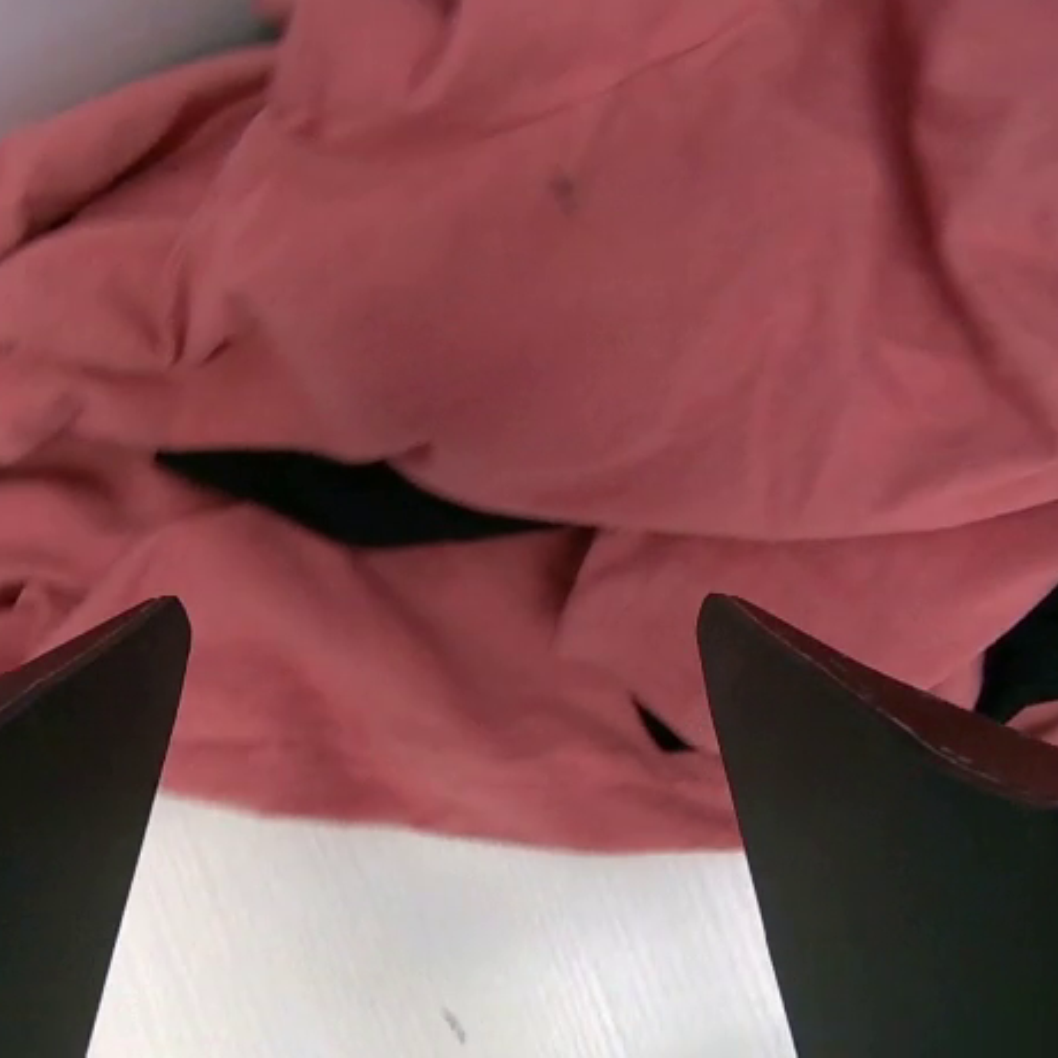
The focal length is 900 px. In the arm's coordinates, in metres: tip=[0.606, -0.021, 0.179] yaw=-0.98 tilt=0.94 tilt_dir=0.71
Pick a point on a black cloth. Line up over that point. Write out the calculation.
Black cloth: pixel (355, 504)
Spot straight below the gripper: (519, 591)
Error right in the image ≈ -0.048 m
Error up in the image ≈ 0.027 m
Image right, in the arm's axes = (cos(yaw), sin(yaw)) = (cos(-0.98), sin(-0.98)) = (0.557, -0.830)
Image up, in the arm's axes = (-sin(yaw), cos(yaw)) = (0.830, 0.557)
Move = error right · image right + error up · image up = -0.048 · (0.557, -0.830) + 0.027 · (0.830, 0.557) = (-0.004, 0.055) m
Goal = tip + move = (0.606, -0.021) + (-0.004, 0.055) = (0.602, 0.034) m
Length of the move = √((-0.004)² + 0.055²) = 0.055 m
Lined up to begin with (within 0.02 m)? 0.055 ≥ 0.02, so no
